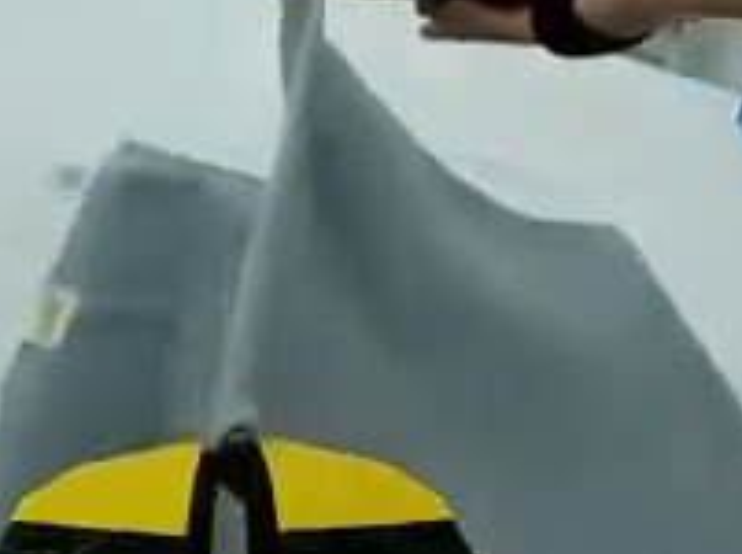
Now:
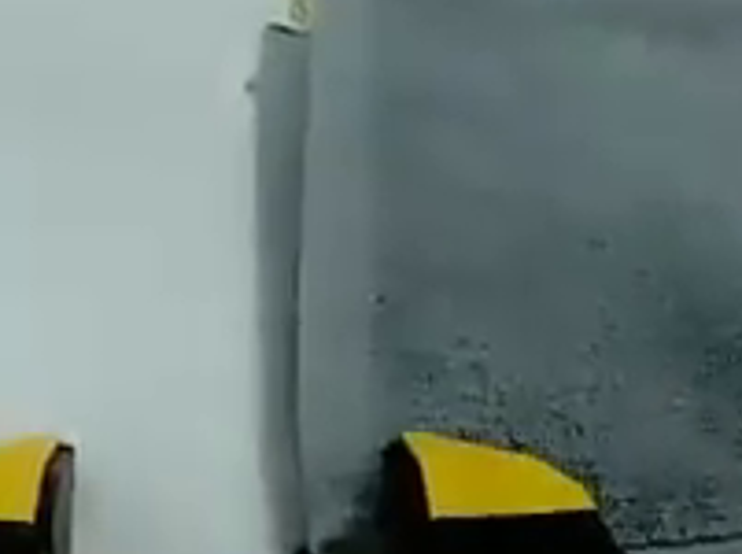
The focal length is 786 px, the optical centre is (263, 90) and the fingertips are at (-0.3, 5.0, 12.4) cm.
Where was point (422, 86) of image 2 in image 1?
[107, 395]
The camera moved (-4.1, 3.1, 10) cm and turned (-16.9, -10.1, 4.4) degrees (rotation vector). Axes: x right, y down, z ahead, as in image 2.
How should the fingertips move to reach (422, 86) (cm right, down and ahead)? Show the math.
In image 1: (107, 395)
Lens distortion: too large to triangulate
Estimated depth ≈ 20.4 cm
Right of the camera = (x - centre x) * depth / focal length = (422 - 263) * 20.4 / 786 = 4.1 cm
Down from the camera = (y - centre y) * depth / focal length = (86 - 90) * 20.4 / 786 = -0.1 cm
Offset = (right, down, depth) - fingertips = (4.1, -0.1, 20.4) - (-0.3, 5.0, 12.4) = (4.4, -5.1, 8.0) cm
Between the fingers? no
